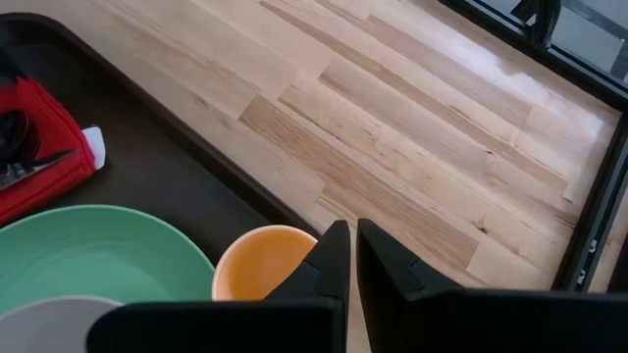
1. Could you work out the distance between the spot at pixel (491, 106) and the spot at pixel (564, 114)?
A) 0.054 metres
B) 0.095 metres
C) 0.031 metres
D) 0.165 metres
B) 0.095 metres
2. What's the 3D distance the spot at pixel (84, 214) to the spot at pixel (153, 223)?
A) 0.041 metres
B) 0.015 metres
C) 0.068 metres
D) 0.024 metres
C) 0.068 metres
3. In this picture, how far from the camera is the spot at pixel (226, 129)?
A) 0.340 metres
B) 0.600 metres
A) 0.340 metres
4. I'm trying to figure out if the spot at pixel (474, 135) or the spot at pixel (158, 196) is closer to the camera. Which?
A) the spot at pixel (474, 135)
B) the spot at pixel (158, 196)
B) the spot at pixel (158, 196)
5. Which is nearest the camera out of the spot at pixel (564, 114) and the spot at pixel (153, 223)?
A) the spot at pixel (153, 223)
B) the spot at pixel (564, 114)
A) the spot at pixel (153, 223)
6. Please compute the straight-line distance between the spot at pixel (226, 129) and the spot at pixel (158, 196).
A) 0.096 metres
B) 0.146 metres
A) 0.096 metres
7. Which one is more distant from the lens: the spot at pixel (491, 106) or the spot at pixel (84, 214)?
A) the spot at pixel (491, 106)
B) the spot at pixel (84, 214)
A) the spot at pixel (491, 106)
